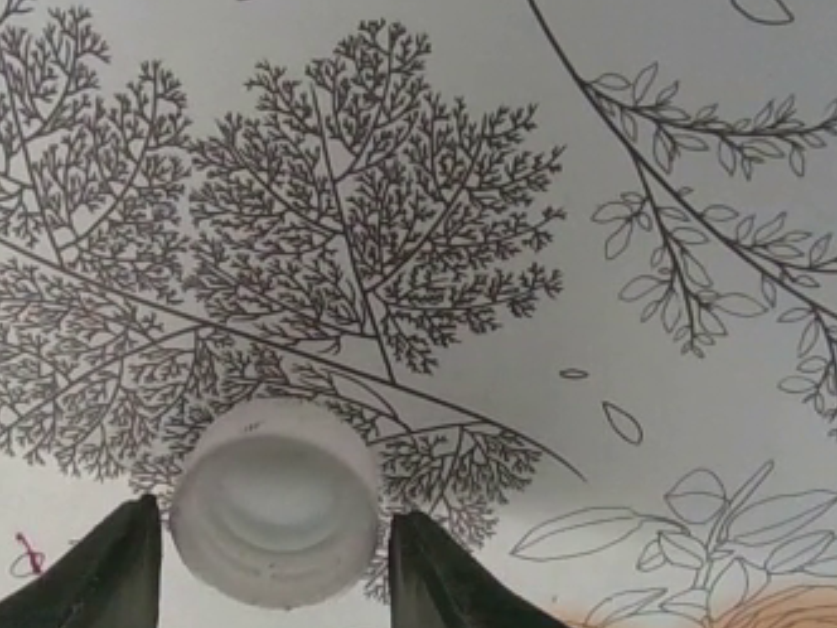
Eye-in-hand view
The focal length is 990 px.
What's the distance to the white bottle cap located at (276, 498) from the camera position? Roughly is fine.
15 cm
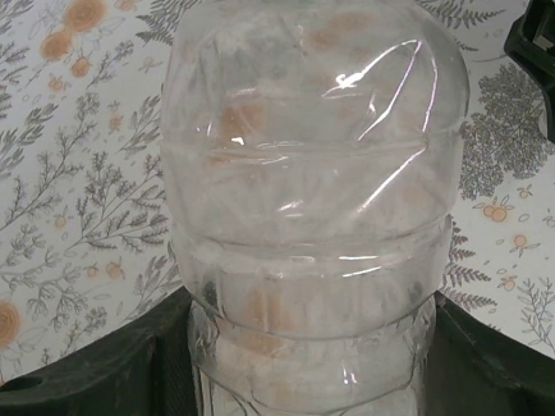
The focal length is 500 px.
What's the distance to the bottle located at (317, 92) from the camera position? Roughly is fine.
9 cm
